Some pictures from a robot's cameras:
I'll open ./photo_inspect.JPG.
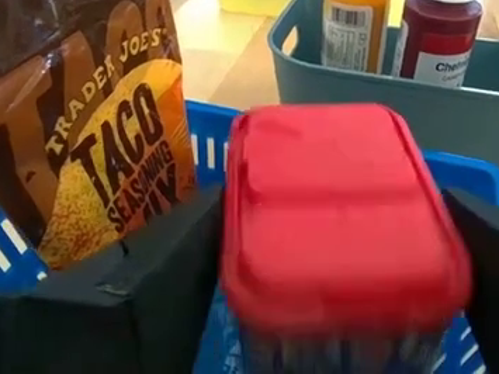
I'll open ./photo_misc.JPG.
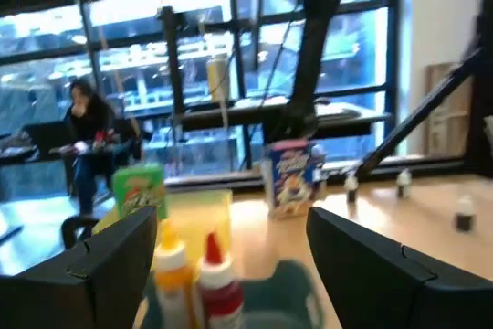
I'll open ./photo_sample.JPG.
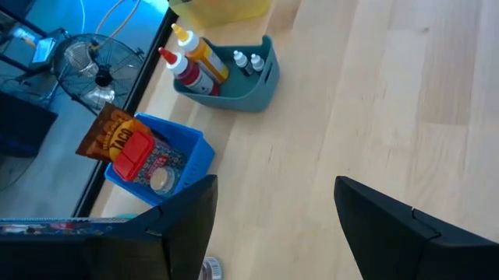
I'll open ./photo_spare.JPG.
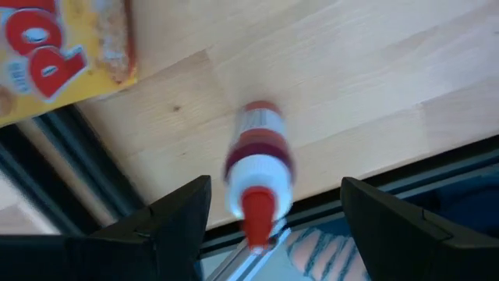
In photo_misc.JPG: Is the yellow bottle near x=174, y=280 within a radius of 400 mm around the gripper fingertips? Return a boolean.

True

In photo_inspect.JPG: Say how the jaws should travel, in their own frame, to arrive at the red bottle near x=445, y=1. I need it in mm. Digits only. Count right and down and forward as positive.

(+56, -39, +104)

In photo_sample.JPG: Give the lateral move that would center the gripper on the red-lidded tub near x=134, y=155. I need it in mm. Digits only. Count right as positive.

-167

